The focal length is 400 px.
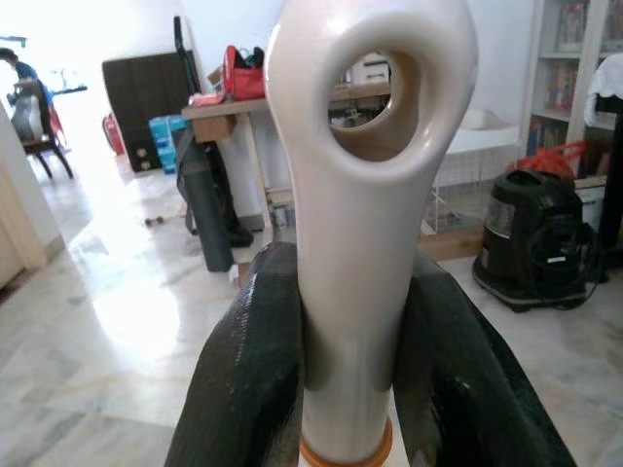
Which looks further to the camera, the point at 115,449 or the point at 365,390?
the point at 115,449

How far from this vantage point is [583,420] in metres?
0.892

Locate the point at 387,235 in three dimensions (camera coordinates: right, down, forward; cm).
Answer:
(1.1, 0.1, 6.1)

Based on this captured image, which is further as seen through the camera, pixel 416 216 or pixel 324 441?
pixel 324 441

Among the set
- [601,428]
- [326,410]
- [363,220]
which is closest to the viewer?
[363,220]

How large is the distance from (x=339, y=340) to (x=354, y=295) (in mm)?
11

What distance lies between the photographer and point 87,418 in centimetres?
103.4

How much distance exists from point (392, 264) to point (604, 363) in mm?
1235

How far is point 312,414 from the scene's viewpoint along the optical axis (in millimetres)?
85

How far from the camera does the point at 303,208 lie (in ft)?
0.206

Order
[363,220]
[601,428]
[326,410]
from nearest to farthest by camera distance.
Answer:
[363,220] < [326,410] < [601,428]

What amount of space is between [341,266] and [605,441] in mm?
1105

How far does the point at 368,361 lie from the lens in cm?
7.4

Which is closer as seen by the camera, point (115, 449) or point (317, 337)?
point (317, 337)

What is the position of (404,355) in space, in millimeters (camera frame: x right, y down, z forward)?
(17, 24, 75)

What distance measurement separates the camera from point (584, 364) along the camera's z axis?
101.3cm

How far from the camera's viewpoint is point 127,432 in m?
0.985

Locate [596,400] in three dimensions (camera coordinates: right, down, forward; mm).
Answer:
(656, 401, 928)

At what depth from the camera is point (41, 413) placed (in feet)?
3.505

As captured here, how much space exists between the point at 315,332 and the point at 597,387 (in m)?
1.168

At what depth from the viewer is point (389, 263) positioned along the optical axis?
64mm

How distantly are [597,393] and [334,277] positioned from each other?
1165 millimetres

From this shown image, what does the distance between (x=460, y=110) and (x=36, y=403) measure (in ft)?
4.632
